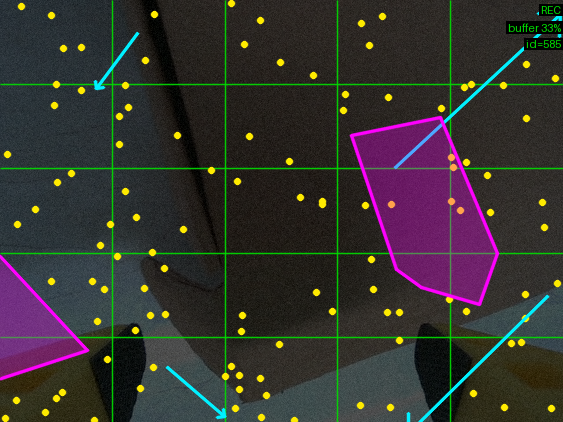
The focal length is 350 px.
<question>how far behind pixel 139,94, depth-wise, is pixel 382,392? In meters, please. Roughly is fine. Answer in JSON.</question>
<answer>{"value_m": 0.05}</answer>
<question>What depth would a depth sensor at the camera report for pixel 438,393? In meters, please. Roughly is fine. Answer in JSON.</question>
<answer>{"value_m": 0.08}</answer>
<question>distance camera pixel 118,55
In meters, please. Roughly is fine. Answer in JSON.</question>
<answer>{"value_m": 0.12}</answer>
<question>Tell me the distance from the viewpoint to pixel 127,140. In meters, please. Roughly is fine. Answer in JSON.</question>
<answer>{"value_m": 0.13}</answer>
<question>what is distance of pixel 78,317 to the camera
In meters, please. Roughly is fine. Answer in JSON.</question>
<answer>{"value_m": 0.13}</answer>
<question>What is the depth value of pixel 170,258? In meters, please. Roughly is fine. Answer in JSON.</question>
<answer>{"value_m": 0.14}</answer>
